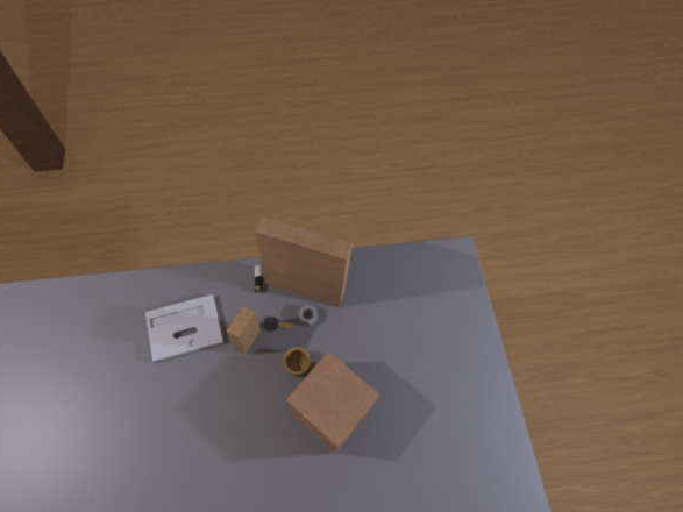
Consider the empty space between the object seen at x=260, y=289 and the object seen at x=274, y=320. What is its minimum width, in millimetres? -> 48
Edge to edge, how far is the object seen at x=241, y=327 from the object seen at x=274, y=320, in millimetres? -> 9
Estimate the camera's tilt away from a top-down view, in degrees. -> 26
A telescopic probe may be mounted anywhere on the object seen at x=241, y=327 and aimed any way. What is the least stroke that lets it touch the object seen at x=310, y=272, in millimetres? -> 83
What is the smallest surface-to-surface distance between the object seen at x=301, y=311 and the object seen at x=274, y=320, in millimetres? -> 14
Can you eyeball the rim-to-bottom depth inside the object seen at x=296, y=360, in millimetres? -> 24
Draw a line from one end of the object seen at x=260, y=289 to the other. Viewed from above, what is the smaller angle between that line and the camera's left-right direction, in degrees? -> 87
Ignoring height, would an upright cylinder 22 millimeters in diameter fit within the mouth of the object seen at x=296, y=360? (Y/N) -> Y
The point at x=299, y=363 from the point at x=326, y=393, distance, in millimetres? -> 110
